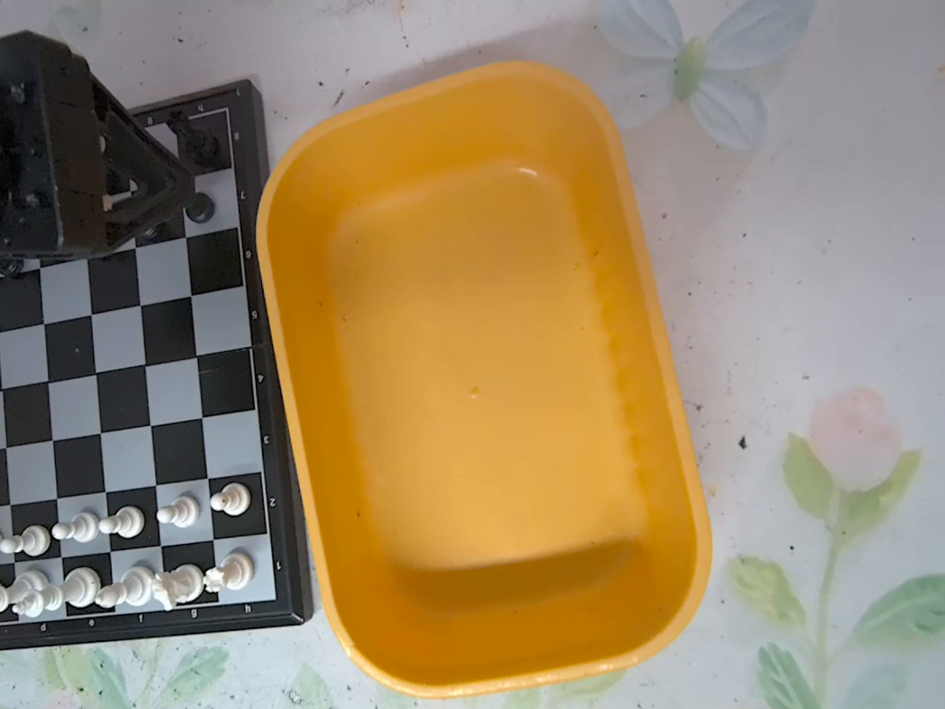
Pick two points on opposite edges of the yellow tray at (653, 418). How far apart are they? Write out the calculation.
True span ≈ 24.5 cm
Edge pixels: (413, 89), (543, 685)
Span in pixels = √((543 - 413)² + (685 - 89)²) = 610 px
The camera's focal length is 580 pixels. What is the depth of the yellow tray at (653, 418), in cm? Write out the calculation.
Depth = focal length · true span / span in pixels = 580 · 24.5 / 610 = 23.3 cm
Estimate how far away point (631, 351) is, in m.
0.264
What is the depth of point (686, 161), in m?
0.297
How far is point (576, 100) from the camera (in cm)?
24.5
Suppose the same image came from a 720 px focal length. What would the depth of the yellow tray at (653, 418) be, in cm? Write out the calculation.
Depth = focal length · true span / span in pixels = 720 · 24.5 / 610 = 28.9 cm
